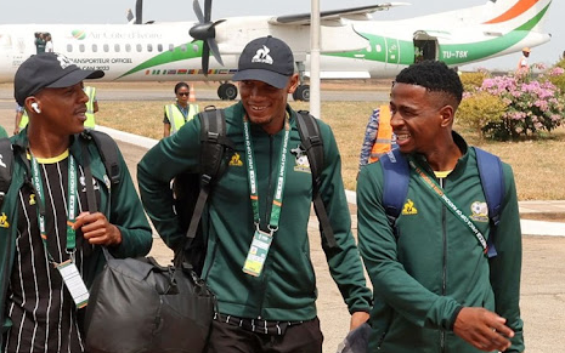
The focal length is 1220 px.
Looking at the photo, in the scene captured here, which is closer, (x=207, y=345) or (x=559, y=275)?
(x=207, y=345)

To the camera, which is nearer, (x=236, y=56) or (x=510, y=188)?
(x=510, y=188)

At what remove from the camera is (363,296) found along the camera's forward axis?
15.5 ft

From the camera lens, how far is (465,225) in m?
4.13

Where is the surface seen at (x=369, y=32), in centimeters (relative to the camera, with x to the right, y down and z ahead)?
(339, -560, 4757)

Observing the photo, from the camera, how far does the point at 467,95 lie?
2775 centimetres

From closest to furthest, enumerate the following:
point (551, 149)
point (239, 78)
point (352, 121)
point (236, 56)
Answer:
point (239, 78) → point (551, 149) → point (352, 121) → point (236, 56)

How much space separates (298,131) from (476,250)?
0.92m

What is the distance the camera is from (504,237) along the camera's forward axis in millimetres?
4247

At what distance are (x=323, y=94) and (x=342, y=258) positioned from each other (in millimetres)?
51122

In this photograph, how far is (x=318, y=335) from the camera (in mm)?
4709

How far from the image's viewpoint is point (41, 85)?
421 cm

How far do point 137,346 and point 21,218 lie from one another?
23.5 inches

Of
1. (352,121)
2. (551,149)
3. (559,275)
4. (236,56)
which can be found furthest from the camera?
(236,56)

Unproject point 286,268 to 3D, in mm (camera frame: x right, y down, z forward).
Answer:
(14, 347, 4588)

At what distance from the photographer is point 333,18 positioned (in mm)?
44041

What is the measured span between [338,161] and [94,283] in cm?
118

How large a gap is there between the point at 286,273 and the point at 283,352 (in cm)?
30

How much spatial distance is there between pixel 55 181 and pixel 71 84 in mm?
341

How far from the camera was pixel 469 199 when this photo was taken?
4173 mm

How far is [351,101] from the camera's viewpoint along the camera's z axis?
44578 millimetres

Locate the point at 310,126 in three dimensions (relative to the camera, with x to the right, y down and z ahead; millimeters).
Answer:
(108, -192, 4732)

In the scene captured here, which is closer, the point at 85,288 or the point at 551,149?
the point at 85,288
